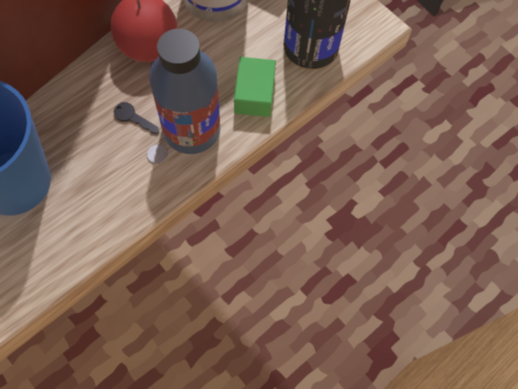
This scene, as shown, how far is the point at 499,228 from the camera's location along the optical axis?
4.630ft

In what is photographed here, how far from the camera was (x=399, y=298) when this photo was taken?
4.390 feet

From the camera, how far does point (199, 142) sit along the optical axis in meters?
0.50

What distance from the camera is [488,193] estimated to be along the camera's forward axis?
144.6 centimetres

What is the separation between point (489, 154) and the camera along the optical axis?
1.49 meters

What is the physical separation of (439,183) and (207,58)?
3.664 feet

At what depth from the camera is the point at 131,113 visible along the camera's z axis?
53.0cm

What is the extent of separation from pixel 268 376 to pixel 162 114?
91.8 centimetres

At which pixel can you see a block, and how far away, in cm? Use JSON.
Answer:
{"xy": [254, 87], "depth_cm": 51.9}

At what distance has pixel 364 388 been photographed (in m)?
1.26

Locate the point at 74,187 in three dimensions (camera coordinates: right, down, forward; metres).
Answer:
(-0.157, -0.006, 0.504)

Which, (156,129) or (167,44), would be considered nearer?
(167,44)

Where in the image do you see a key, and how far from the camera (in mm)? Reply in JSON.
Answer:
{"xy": [133, 117], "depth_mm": 529}

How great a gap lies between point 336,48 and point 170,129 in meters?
0.17

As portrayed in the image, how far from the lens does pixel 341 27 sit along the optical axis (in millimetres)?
514

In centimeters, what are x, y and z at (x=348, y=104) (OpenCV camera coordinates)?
(23.2, -23.2, 153.5)

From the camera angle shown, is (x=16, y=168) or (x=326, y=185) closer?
(x=16, y=168)

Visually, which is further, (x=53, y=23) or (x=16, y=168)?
(x=53, y=23)

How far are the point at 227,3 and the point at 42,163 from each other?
0.748 ft
